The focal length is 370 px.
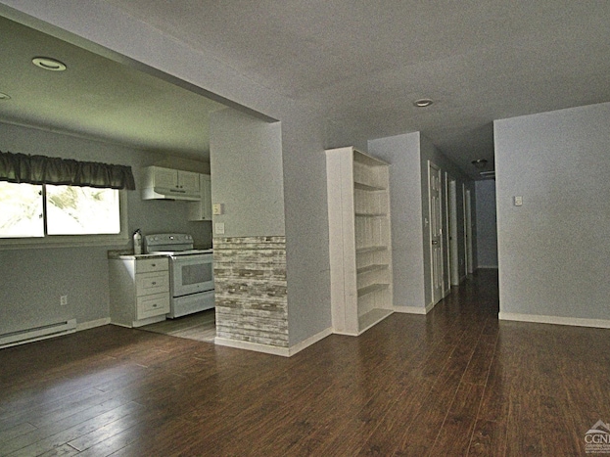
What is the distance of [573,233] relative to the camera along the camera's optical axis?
4019 millimetres

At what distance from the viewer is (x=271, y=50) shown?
2.57 m

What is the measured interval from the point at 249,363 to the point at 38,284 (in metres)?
2.79

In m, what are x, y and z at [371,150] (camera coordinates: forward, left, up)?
(5.15, -0.92, 1.08)

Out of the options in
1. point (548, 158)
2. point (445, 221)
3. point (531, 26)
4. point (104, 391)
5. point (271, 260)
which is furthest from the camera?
point (445, 221)

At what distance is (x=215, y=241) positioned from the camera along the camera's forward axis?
3.80 m

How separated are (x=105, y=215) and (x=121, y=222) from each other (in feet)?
0.73

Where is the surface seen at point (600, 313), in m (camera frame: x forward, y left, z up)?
(3.92, -3.12, -0.90)

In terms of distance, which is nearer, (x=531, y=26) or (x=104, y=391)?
(x=531, y=26)

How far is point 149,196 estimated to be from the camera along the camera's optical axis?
5273mm

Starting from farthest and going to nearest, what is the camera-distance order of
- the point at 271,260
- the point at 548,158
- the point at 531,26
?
the point at 548,158
the point at 271,260
the point at 531,26

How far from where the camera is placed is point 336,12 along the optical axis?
212 centimetres

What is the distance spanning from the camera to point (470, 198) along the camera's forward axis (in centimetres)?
883

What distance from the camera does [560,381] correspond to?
2.61m

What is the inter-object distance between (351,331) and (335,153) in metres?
1.91

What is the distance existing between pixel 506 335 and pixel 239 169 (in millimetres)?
3127

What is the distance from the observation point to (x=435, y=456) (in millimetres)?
1821

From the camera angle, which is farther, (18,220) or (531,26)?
(18,220)

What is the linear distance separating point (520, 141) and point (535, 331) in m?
2.10

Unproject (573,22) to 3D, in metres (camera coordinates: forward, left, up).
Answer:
(2.29, -1.66, 1.27)

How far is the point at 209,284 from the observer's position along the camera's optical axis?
212 inches

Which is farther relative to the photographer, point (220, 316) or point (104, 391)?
point (220, 316)

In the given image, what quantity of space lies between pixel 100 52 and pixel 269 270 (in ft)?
6.89
